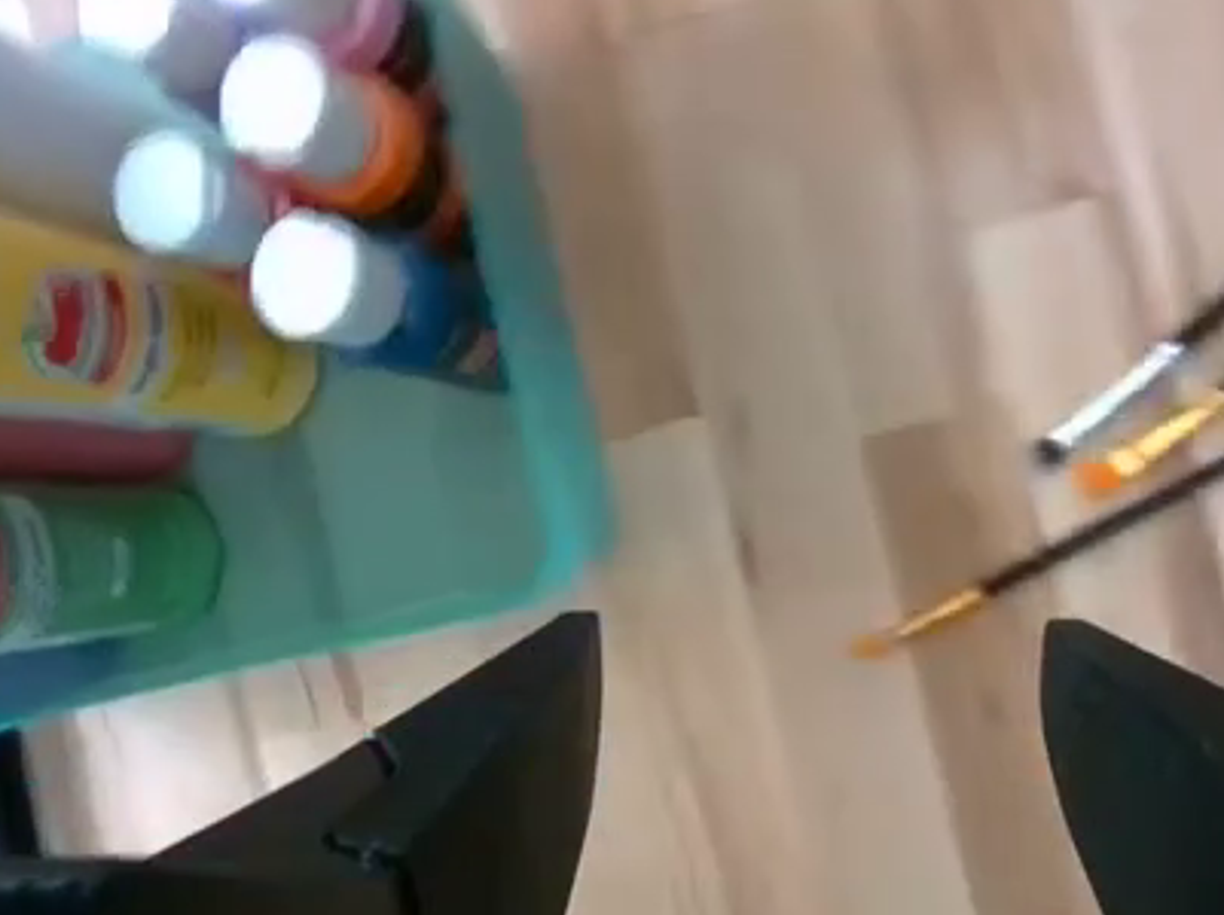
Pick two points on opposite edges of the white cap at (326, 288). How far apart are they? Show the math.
Real size ≈ 2.7 cm
Edges: (310, 339), (348, 224)
Size in pixels = √((348 - 310)² + (339 - 224)²) = 121 px
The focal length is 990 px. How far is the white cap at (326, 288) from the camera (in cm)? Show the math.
Depth = focal length · real size / size in pixels = 990 · 2.7 / 121 = 22.1 cm
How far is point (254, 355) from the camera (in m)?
0.295
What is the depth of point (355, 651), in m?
0.332
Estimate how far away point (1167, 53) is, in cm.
27.4
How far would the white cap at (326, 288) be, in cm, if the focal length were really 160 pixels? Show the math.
Depth = focal length · real size / size in pixels = 160 · 2.7 / 121 = 3.6 cm
